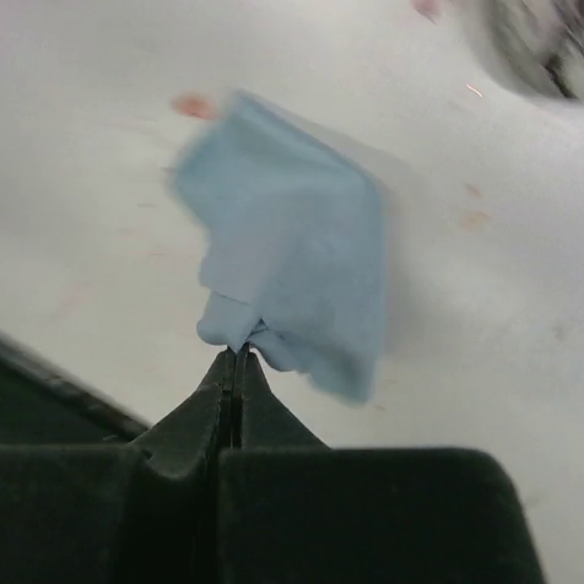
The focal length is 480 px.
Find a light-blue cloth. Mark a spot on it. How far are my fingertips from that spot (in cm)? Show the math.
Where the fingertips would meet: at (238, 360), depth ≈ 14.9 cm
Light-blue cloth: at (292, 215), depth ≈ 17.8 cm
Ahead = object depth - fingertip depth = 17.8 - 14.9 = 2.9 cm
Right of the fingertips ≈ 1.9 cm
Down from the fingertips ≈ -5.0 cm
Straight-line distance = √(ahead² + right² + down²) = √(2.9² + 1.9² + (-5.0)²) = 6.1 cm
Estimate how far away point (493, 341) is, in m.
0.20
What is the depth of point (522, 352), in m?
0.20
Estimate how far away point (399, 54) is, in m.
0.16
